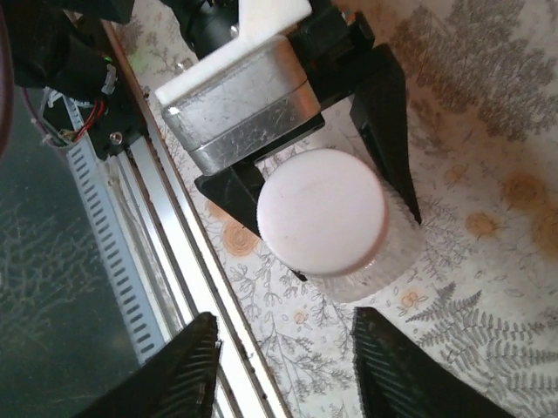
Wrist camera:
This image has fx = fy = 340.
**Question:** Is the white cap @ <323, 212> to the gripper's left or to its right?
**Answer:** right

**Question:** Along the approach axis only, how far from the fingertips to the white cap @ <323, 212>, in cm? Leave out the unit.
**Answer:** 1.8

**Question:** Forward gap along the approach axis between gripper tips and the metal rail @ <187, 252>, in cm? Leave out the unit.
**Answer:** 22.1

